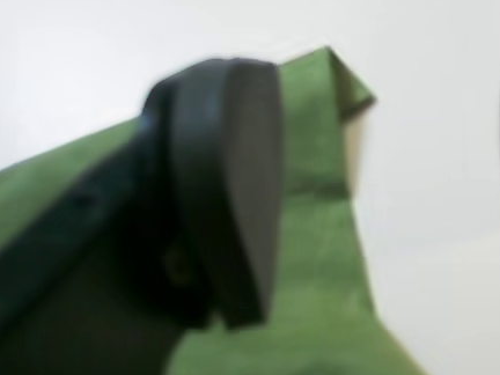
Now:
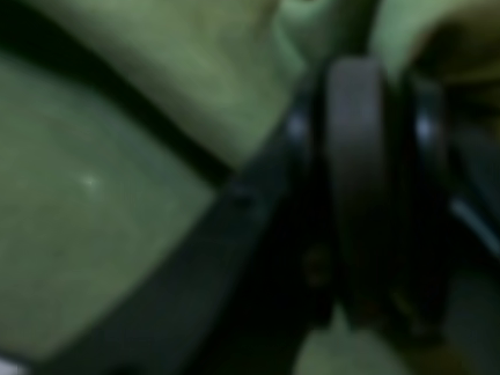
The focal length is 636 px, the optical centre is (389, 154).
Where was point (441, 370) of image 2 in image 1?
out of view
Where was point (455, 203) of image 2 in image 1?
on the gripper
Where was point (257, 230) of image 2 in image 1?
on the gripper
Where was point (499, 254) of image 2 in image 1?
on the gripper
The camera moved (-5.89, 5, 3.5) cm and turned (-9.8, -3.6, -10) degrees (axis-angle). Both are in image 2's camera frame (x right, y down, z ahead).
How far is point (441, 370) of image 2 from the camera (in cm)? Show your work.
Same point in image 1: out of view, so can't triangulate
Depth ≈ 14.5 cm
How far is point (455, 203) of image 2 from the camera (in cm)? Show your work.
Same point in image 1: it moves with the camera, so can't triangulate
Depth ≈ 9.2 cm
